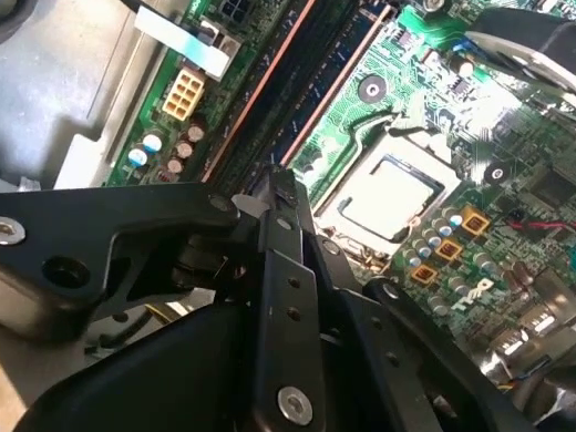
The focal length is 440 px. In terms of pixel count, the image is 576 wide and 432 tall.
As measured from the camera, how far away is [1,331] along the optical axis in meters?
0.064

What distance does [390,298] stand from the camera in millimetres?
113

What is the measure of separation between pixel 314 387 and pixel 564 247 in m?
0.221

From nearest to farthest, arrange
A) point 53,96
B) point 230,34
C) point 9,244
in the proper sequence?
point 9,244
point 230,34
point 53,96

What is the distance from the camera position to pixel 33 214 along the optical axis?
7.4cm

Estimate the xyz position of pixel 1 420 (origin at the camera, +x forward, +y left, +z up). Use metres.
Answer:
(0.059, 0.040, -0.029)

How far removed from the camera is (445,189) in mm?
208

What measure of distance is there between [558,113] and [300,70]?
0.094 m

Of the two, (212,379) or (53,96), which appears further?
(53,96)

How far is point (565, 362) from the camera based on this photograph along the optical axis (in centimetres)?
20.4

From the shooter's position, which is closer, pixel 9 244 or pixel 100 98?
pixel 9 244

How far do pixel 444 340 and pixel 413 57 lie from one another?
0.121 meters

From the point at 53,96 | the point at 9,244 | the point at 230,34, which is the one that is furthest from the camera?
the point at 53,96

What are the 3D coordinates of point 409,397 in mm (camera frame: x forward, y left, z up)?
(75, -20, -31)

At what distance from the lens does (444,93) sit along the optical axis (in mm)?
189

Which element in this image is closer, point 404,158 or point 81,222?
point 81,222

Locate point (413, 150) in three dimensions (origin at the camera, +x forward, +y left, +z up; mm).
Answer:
(199, -56, 29)

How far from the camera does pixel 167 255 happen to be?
0.337 ft

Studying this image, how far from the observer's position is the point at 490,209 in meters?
0.222

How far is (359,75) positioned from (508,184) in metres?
0.093

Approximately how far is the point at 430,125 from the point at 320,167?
51mm

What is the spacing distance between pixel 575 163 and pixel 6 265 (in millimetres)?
233

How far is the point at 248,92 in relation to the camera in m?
0.162
